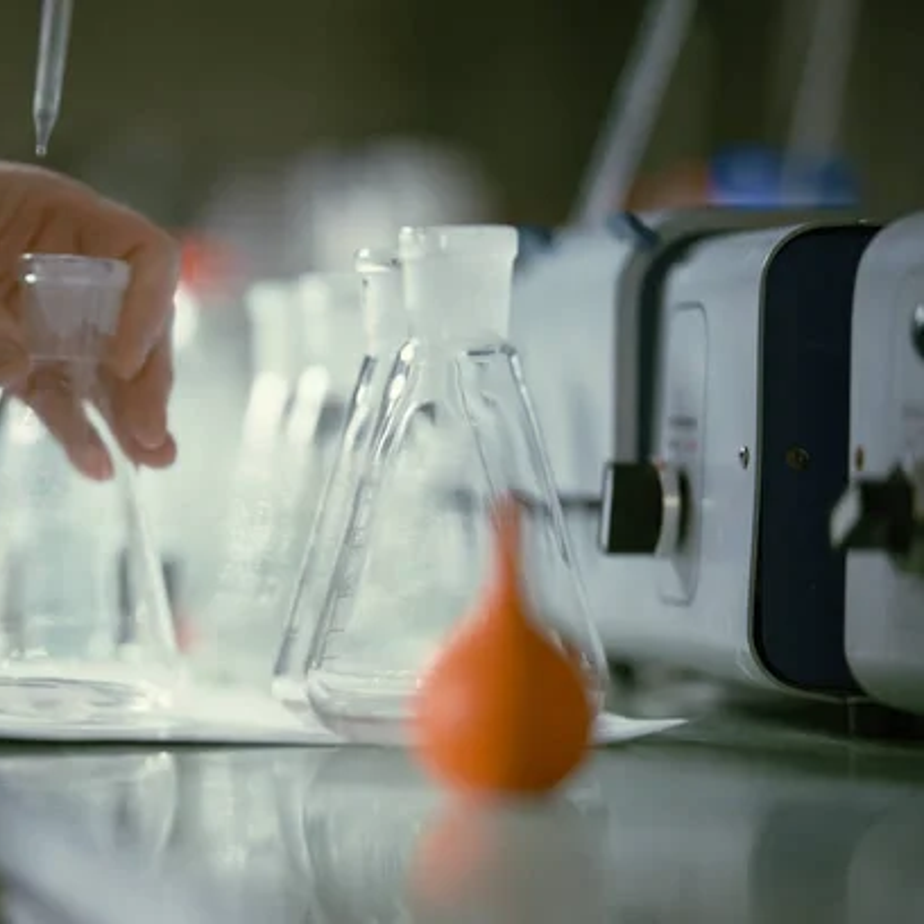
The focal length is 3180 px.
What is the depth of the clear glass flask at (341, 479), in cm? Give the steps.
Edges: (392, 248), (297, 705)
Actual span ≈ 14.2 cm
Apparent span = √((392 − 297)² + (705 − 248)²) = 467 px
Distance = focal length × actual span / apparent span = 3180 × 14.2 / 467 = 96.7 cm
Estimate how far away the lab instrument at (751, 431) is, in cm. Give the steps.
Edges: (742, 228), (724, 678)
Actual span ≈ 13.7 cm
Apparent span = √((742 − 724)² + (678 − 228)²) = 450 px
Distance = focal length × actual span / apparent span = 3180 × 13.7 / 450 = 96.8 cm
